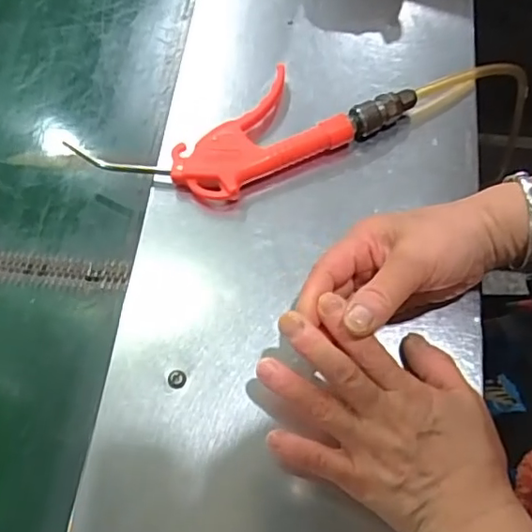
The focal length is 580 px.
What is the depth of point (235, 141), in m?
0.419
